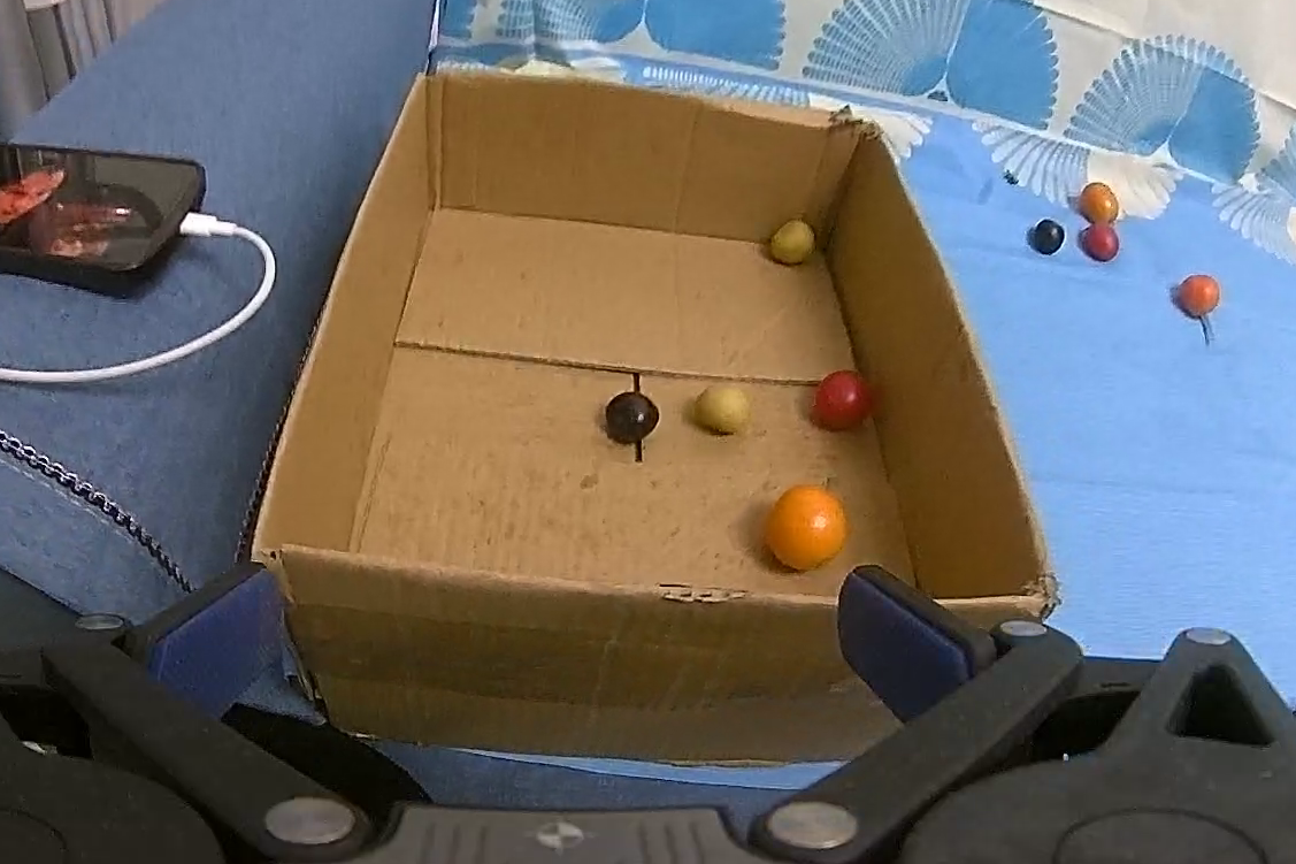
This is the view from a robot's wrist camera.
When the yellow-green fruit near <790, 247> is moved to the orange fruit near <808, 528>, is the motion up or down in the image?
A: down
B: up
A: down
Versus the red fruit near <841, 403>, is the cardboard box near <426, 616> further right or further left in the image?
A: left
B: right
A: left
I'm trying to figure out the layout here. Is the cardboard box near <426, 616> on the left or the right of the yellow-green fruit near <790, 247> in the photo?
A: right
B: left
B: left
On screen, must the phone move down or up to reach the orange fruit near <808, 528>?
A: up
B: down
B: down
